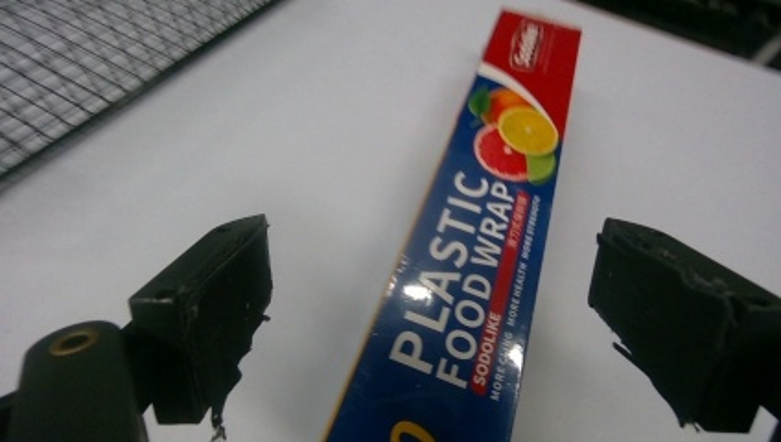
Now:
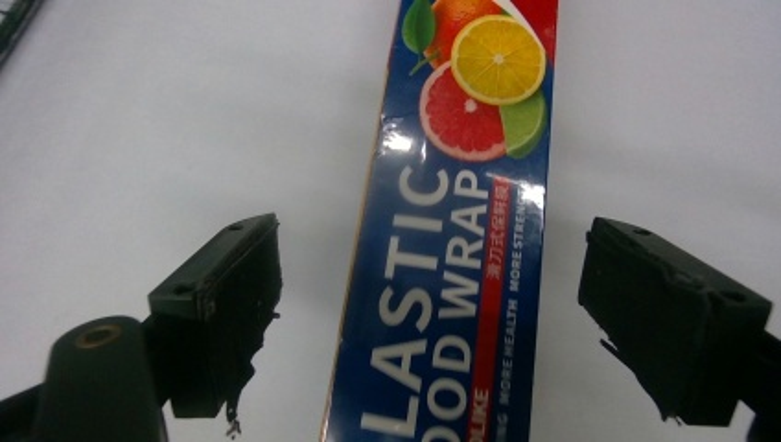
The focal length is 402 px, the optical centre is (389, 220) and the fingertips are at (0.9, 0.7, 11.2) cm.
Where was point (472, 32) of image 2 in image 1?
[513, 113]
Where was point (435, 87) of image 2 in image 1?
[487, 137]
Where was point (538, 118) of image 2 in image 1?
[550, 166]
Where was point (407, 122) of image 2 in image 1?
[466, 149]
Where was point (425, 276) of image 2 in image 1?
[465, 235]
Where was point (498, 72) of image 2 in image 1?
[527, 137]
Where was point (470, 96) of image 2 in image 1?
[508, 145]
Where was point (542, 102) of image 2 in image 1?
[554, 159]
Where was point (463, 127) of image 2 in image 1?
[501, 160]
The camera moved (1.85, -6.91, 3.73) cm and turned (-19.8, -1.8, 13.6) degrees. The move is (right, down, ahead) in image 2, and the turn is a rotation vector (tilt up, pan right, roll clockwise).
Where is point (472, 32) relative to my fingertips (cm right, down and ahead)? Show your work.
Same point in image 1: (513, 113)
Lens distortion: small
With the camera's turn undone = (513, 113) rotated by (19.8, 1.8, -13.6) degrees = (499, -95)
Disparity in y = -95 - 32 = -127 px
Pixels from centre = -95 - 220 = -315 px
Depth = (focal length × move down - pixels from centre × move ahead) / disparity = (402 × (-6.91) - (-315) × 3.73) / (-127) = (-2777.82 - (-1174.95)) / (-127) = -1602.87 / (-127) = 12.6 cm
Right of the camera = (x - centre x) × depth / focal length = (472 - 389) × 12.6 / 402 = 2.6 cm
Down from the camera = (y - centre y) × depth / focal length = (32 - 220) × 12.6 / 402 = -5.9 cm
Offset = (right, down, depth) - fingertips = (2.6, -5.9, 12.6) - (0.9, 0.7, 11.2) = (1.7, -6.6, 1.4) cm
Between the fingers? no
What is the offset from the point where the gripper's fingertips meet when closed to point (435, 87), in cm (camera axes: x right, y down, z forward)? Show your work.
Same point in image 1: (487, 137)
Lens distortion: small
With the camera's turn undone = (487, 137) rotated by (19.8, 1.8, -13.6) degrees = (473, -54)
Disparity in y = -54 - 87 = -141 px
Pixels from centre = -54 - 220 = -274 px
Depth = (focal length × move down - pixels from centre × move ahead) / disparity = (402 × (-6.91) - (-274) × 3.73) / (-141) = (-2777.82 - (-1022.02)) / (-141) = -1755.8 / (-141) = 12.5 cm
Right of the camera = (x - centre x) × depth / focal length = (435 - 389) × 12.5 / 402 = 1.4 cm
Down from the camera = (y - centre y) × depth / focal length = (87 - 220) × 12.5 / 402 = -4.1 cm
Offset = (right, down, depth) - fingertips = (1.4, -4.1, 12.5) - (0.9, 0.7, 11.2) = (0.5, -4.8, 1.3) cm
Between the fingers? no
